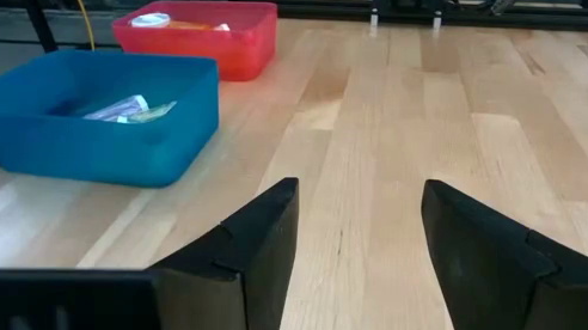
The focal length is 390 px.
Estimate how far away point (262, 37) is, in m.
0.495
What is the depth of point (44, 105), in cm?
38.1
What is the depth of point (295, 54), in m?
0.570
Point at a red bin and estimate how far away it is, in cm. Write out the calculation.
Position in the image: (240, 46)
Endpoints: (116, 37), (274, 42)
Size in pixels = √((274 - 116)² + (42 - 37)²) = 158 px
True size ≈ 19.7 cm
Distance from the camera = focal length × true size / size in pixels = 390 × 19.7 / 158 = 48.6 cm
